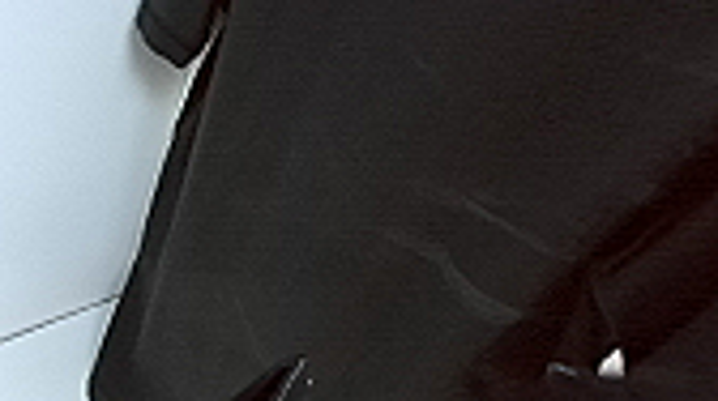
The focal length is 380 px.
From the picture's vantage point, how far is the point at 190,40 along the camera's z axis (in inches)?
12.90

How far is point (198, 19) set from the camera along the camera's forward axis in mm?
321

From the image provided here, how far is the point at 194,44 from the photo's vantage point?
331mm

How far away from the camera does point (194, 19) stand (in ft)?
1.048
